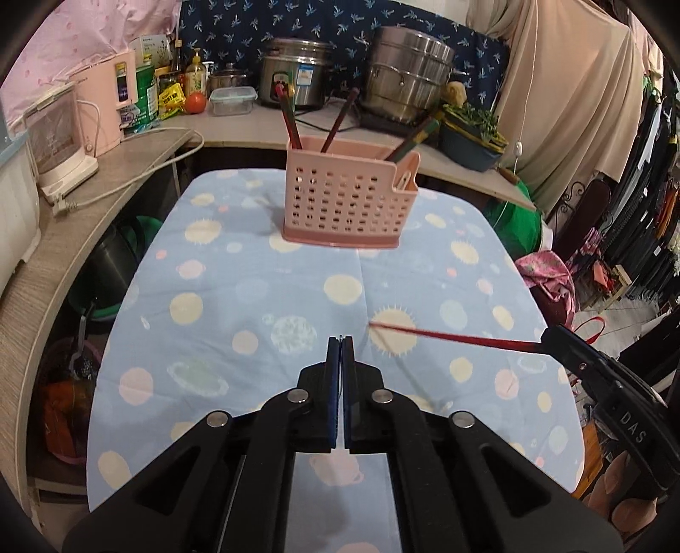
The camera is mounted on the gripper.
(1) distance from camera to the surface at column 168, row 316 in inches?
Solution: 10.5 inches
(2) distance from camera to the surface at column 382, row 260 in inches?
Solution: 15.5 inches
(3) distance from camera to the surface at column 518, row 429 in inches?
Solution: 9.4 inches
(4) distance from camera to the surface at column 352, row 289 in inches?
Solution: 13.7 inches
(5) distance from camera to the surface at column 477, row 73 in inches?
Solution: 29.6 inches
